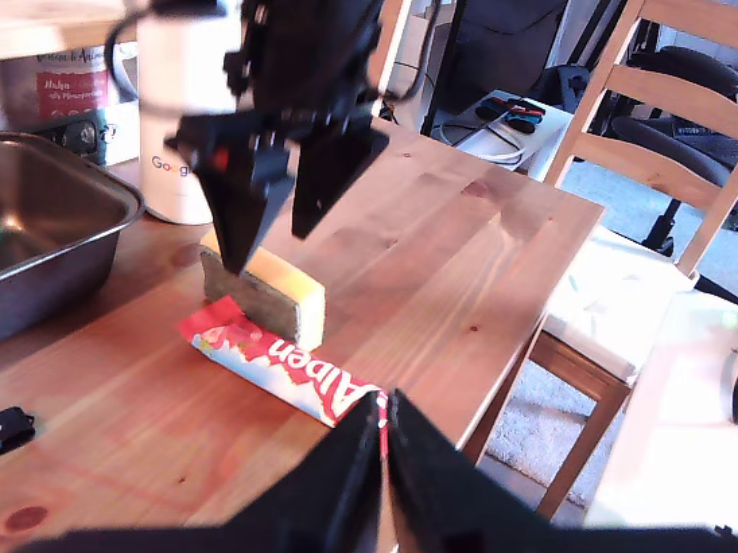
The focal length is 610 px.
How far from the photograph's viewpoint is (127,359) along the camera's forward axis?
364mm

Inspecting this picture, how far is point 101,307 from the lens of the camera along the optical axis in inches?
15.57

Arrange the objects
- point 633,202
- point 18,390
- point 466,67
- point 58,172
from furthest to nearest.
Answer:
point 633,202
point 466,67
point 58,172
point 18,390

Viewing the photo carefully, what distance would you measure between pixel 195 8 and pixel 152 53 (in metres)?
0.119

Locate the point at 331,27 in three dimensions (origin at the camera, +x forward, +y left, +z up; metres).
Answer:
(0.283, 0.017, 0.115)

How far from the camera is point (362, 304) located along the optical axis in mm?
454

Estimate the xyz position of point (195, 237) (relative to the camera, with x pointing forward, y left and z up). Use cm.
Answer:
(48.2, 13.7, 3.1)

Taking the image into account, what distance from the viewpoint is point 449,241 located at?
0.561 m

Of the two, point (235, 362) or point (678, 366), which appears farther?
point (678, 366)

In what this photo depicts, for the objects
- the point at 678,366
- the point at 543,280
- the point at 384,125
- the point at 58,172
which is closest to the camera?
the point at 58,172

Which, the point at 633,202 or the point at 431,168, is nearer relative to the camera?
the point at 431,168

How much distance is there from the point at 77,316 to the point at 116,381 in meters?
0.063

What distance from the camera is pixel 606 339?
28.14 inches

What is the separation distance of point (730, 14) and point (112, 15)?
2.541ft

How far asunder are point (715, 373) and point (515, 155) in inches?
36.32

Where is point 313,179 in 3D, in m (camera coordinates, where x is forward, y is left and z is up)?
(0.392, 0.036, 0.063)

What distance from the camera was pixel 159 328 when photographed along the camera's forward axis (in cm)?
39.0

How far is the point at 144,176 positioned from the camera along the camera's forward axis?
1.588ft

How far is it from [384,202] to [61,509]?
1.305 feet

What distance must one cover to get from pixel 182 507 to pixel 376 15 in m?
0.256

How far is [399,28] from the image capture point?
0.748 meters

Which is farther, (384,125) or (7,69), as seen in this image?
(384,125)

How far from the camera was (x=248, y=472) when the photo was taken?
0.318 metres
